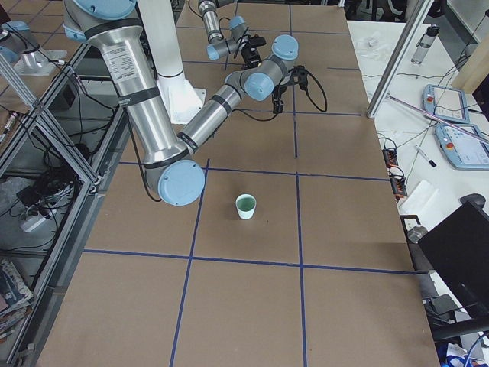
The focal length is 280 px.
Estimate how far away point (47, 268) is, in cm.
171.4
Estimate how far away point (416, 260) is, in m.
1.049
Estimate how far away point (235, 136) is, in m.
1.368
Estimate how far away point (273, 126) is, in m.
1.402
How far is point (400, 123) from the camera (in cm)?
157.2
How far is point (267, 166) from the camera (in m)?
1.263
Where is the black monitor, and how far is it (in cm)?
(455, 251), 83.9 cm
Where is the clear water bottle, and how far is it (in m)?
(426, 40), 1.814 m
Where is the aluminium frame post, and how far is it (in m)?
(419, 13), 1.016 m
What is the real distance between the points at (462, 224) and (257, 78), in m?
0.707
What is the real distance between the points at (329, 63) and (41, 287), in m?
2.184
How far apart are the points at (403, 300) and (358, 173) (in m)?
0.525
